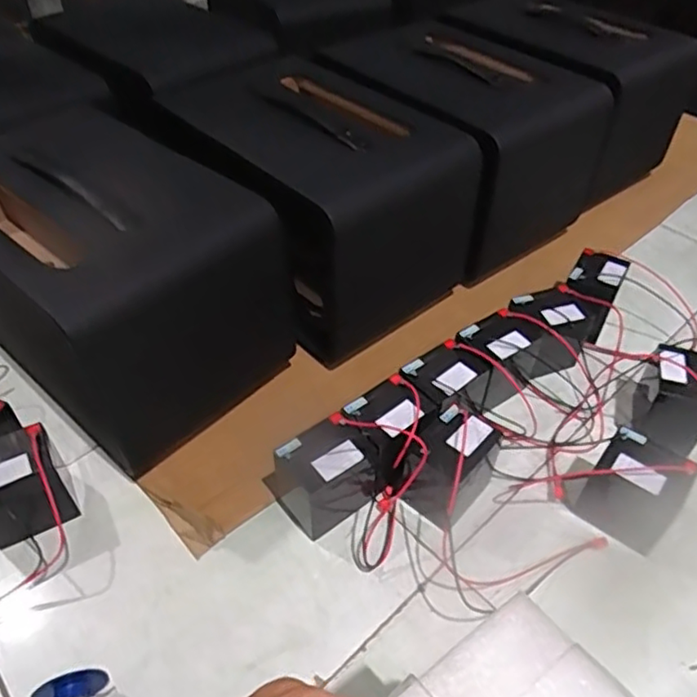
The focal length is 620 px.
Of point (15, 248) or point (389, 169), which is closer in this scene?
point (15, 248)

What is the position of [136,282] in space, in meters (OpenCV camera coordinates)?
(-0.211, -0.065, 0.614)

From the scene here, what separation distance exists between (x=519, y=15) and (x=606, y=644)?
105.4 centimetres

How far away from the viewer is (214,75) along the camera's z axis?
1.00 m

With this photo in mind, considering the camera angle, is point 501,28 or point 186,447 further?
point 501,28

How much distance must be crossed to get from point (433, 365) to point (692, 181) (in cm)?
80.9

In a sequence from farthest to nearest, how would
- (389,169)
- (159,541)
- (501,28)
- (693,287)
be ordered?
(501,28), (693,287), (389,169), (159,541)

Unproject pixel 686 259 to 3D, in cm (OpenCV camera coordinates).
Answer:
(57.9, -15.2, 105.7)

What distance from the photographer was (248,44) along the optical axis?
1.10 meters

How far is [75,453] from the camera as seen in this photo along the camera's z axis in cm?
77.1

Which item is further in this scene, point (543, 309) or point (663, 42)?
point (663, 42)

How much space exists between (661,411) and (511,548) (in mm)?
247

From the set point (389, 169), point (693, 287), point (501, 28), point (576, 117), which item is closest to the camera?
point (389, 169)

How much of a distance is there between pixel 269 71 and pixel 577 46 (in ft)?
1.89

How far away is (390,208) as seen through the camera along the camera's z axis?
747 mm

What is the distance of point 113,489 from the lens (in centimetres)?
73.4

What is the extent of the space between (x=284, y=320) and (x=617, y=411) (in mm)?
465

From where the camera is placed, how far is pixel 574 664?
0.30m

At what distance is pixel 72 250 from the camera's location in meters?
0.78

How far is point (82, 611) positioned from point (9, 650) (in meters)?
0.07

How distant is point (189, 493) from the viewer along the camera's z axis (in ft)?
2.40

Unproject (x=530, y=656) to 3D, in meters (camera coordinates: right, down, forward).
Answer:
(0.090, 0.152, 0.305)

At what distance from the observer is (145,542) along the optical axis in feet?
2.26
